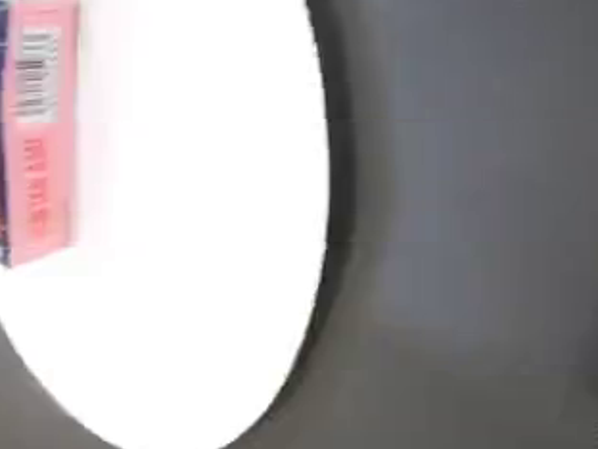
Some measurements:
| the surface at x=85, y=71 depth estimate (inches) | 6.1 |
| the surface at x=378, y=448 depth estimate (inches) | 5.0 |
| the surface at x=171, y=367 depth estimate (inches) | 6.3 |
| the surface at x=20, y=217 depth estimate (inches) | 6.4 |
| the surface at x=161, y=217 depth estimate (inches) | 5.9 |
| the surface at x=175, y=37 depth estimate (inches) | 5.2 |
